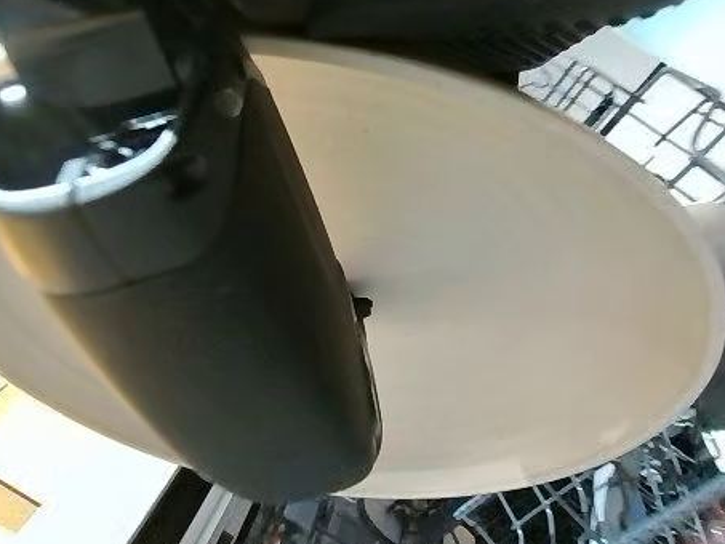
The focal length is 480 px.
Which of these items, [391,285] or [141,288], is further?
[391,285]

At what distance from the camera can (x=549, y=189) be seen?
0.099m

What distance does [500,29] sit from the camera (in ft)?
0.193

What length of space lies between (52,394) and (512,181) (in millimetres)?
191

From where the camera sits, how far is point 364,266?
13.3 cm

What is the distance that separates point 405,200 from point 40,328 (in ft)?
0.421

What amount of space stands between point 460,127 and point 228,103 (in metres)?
0.053

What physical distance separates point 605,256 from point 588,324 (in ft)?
0.117

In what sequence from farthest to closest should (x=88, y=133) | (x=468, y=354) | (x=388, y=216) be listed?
(x=468, y=354) > (x=388, y=216) > (x=88, y=133)

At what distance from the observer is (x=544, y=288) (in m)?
0.138

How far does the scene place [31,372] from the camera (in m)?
0.183

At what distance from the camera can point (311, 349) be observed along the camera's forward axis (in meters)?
0.071

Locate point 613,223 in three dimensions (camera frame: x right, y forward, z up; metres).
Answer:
(0.053, 0.102, 0.010)

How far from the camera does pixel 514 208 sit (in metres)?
0.109

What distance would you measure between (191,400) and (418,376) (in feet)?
0.400

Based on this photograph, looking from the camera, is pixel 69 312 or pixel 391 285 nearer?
pixel 69 312

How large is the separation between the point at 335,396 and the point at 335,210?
0.167 ft

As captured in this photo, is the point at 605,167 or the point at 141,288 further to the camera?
the point at 605,167

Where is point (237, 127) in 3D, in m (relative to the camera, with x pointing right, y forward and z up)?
(-0.013, 0.050, 0.015)

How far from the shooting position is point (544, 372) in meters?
0.167

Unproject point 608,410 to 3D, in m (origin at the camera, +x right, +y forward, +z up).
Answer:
(0.081, 0.160, -0.045)

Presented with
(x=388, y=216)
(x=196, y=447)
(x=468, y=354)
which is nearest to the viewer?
(x=196, y=447)

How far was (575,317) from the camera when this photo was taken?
144mm
